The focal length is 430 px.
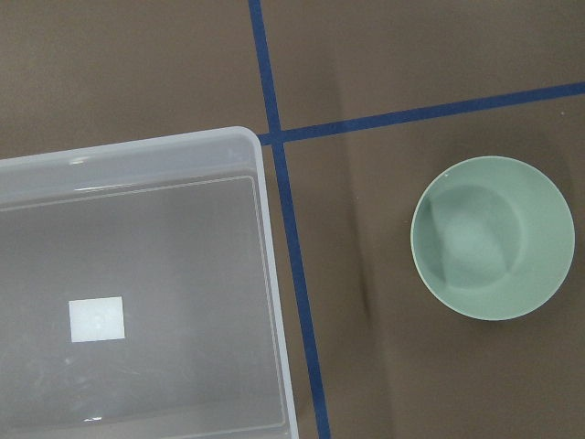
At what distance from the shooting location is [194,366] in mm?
352

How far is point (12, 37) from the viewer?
35.8 centimetres

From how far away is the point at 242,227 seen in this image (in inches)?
13.91

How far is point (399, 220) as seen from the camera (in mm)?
354

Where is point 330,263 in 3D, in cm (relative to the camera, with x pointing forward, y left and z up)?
(35.3, -3.1, -3.5)

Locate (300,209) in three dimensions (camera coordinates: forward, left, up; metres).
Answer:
(0.354, -0.006, 0.010)

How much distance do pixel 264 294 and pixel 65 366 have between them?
17.6cm

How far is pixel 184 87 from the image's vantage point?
356mm

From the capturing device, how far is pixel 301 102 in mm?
355

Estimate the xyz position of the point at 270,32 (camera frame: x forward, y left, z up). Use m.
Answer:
(0.356, 0.019, 0.159)

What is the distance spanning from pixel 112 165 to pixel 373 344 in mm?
243

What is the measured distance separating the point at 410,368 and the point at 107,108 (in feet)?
1.09

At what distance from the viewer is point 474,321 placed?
35.2 cm

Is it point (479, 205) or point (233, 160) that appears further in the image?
point (479, 205)

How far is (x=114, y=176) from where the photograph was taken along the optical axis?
329 mm

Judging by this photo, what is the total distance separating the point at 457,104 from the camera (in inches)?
13.96

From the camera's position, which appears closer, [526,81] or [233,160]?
[233,160]

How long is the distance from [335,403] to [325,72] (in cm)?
27.5

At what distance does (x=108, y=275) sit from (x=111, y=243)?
0.087 feet

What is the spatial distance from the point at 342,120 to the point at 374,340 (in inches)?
7.28

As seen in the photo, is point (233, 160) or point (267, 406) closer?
point (233, 160)
